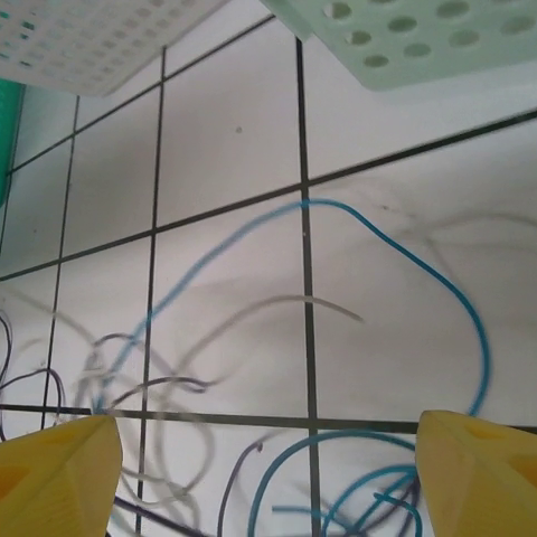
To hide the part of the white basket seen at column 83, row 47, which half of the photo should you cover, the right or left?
left
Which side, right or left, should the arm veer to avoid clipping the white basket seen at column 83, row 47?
right
